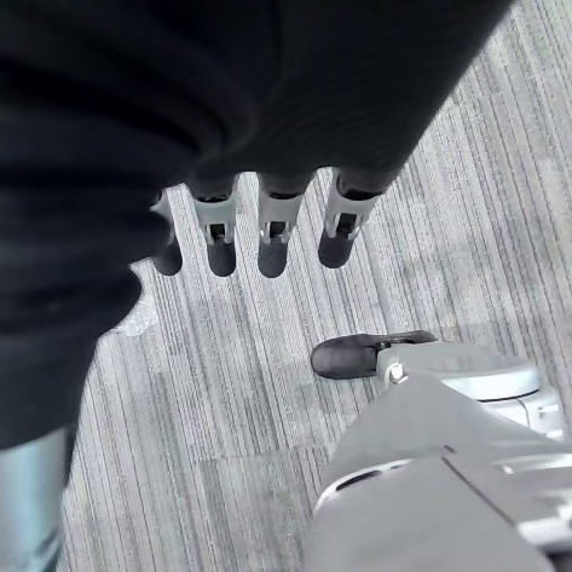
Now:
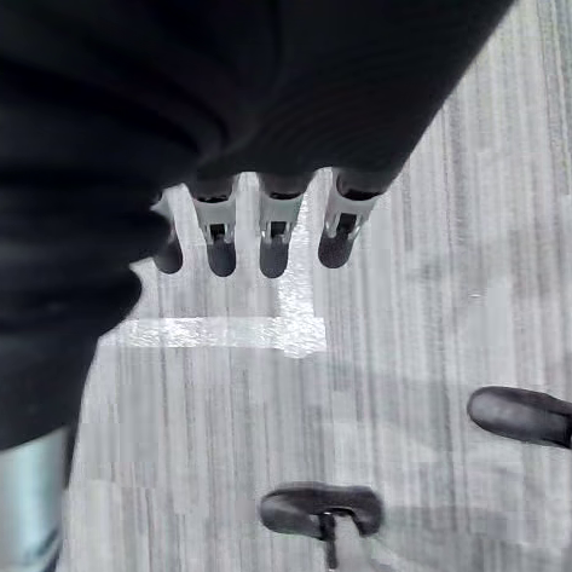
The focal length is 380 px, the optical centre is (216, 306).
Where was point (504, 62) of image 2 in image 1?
hidden
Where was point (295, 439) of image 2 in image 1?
[169, 401]
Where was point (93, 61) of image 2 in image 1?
on the gripper
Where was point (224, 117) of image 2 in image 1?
on the gripper
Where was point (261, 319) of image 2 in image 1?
hidden
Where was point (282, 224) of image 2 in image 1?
on the gripper
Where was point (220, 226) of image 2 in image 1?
on the gripper
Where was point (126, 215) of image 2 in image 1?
on the gripper
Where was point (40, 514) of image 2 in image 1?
on the gripper
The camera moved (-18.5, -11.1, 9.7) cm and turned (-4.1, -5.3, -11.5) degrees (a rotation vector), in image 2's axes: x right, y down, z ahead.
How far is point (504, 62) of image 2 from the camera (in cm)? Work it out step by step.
In image 1: hidden, so can't triangulate
Depth by eye: about 51.6 cm
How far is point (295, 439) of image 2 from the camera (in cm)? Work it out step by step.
In image 1: (169, 401)
Lens distortion: small
With the camera's turn undone = (169, 401) rotated by (4.1, 5.3, 11.5) degrees = (190, 365)
Shift in x = 190 - 295 = -105 px
Pixels from centre = 190 - 216 = -26 px
Depth = (focal length * move right - pixels from centre * move ahead) / shift = (380 * (-18.5) - (-26) * 9.7) / (-105) = (-7030 - (-252.2)) / (-105) = -6777.8 / (-105) = 64.6 cm
